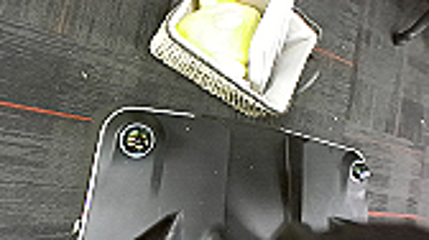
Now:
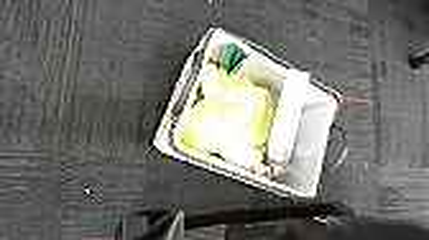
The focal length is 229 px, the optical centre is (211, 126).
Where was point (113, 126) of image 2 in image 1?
[114, 23]
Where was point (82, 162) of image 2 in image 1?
[83, 48]
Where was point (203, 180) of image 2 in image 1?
[188, 92]
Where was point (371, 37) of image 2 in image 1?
[362, 4]
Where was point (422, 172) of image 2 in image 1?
[384, 136]
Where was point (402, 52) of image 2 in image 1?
[387, 26]
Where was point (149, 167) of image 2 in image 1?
[142, 68]
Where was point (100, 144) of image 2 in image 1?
[101, 36]
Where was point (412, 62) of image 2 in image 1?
[395, 37]
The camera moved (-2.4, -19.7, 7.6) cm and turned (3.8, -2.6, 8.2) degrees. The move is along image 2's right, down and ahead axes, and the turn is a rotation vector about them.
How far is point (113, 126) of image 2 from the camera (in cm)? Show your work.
Match in image 1: (114, 23)
Lens distortion: small
Corrected for the turn = (114, 23) rotated by (-3.8, 2.6, -8.2) degrees = (116, 56)
Disparity in y = 56 - 126 = -70 px
Pixels from centre = 56 - 126 = -70 px
Depth = (focal length * move down - pixels from centre * move ahead) / disparity = (229 * (-19.7) - (-70) * 7.6) / (-70) = (-4511.3 - (-532)) / (-70) = -3979.3 / (-70) = 56.8 cm
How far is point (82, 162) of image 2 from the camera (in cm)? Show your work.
Match in image 1: (83, 48)
Lens distortion: small
Corrected for the turn = (83, 48) rotated by (-3.8, 2.6, -8.2) degrees = (90, 84)
Disparity in y = 84 - 162 = -78 px
Pixels from centre = 84 - 126 = -42 px
Depth = (focal length * move down - pixels from centre * move ahead) / disparity = (229 * (-19.7) - (-42) * 7.6) / (-78) = (-4511.3 - (-319.2)) / (-78) = -4192.1 / (-78) = 53.7 cm
